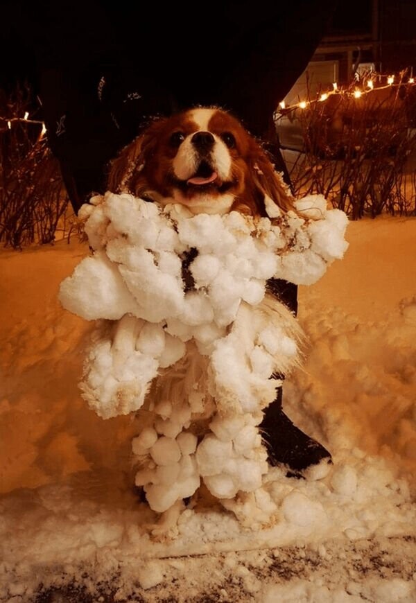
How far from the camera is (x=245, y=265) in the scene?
1525 millimetres

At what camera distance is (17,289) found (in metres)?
3.69

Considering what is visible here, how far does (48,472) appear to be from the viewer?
2.22 meters

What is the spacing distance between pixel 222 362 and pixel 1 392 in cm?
153

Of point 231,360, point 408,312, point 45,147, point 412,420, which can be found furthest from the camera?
point 45,147

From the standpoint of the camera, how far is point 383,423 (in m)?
2.36

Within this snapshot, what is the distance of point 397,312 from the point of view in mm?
3135

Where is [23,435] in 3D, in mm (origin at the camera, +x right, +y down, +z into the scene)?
(-730, 532, 2412)

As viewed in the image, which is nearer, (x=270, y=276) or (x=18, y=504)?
(x=270, y=276)

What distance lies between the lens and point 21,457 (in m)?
2.30

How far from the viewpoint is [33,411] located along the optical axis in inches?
101

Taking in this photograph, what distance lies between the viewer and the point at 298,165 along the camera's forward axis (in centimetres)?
541

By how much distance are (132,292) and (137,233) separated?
0.14 m

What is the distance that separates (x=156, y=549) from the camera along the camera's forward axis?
72.6 inches

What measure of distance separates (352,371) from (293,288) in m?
0.76

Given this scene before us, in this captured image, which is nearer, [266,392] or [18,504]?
[266,392]

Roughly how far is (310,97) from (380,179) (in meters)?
0.96

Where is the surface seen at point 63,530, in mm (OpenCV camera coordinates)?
(-455, 722, 1915)

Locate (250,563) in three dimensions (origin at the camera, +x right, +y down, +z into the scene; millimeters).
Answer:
(126, 771, 1792)

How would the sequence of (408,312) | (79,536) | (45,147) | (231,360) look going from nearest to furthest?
(231,360), (79,536), (408,312), (45,147)

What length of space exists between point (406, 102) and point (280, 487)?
427 centimetres

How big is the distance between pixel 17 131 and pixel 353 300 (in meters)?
3.74
